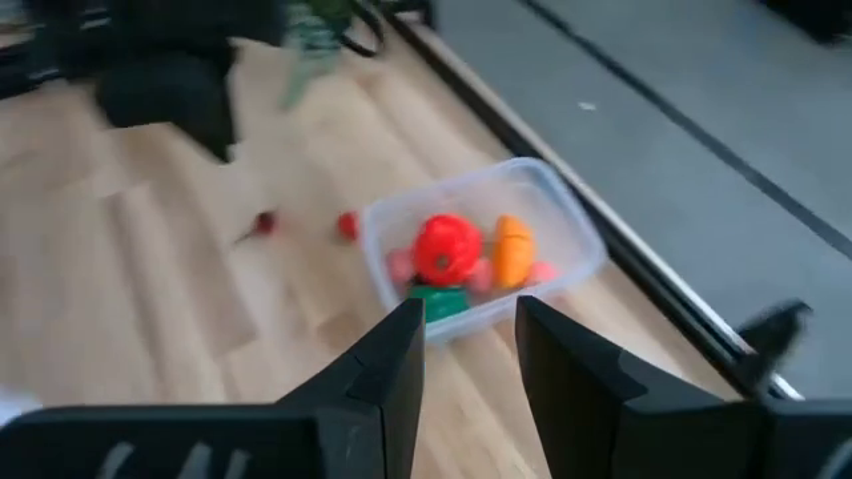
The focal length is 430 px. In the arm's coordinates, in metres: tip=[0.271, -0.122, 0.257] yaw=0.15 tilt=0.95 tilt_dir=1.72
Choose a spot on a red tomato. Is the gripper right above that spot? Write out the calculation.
Red tomato: at (447, 244)
Spot straight below the gripper: (446, 460)
Gap right in the image ≈ 0.001 m
Gap up in the image ≈ 0.148 m
Image right, in the arm's axes = (cos(yaw), sin(yaw)) = (cos(0.15), sin(0.15)) = (0.989, 0.149)
Image up, in the arm's axes = (-sin(yaw), cos(yaw)) = (-0.149, 0.989)
Move = gap right * image right + gap up * image up = 0.001 * (0.989, 0.149) + 0.148 * (-0.149, 0.989) = (-0.021, 0.147) m
New position = tip + move = (0.271, -0.122) + (-0.021, 0.147) = (0.250, 0.025) m
Length of the move = sqrt((-0.021)^2 + 0.147^2) = 0.148 m
Lined up (within 0.02 m)? 0.148 >= 0.02, so no
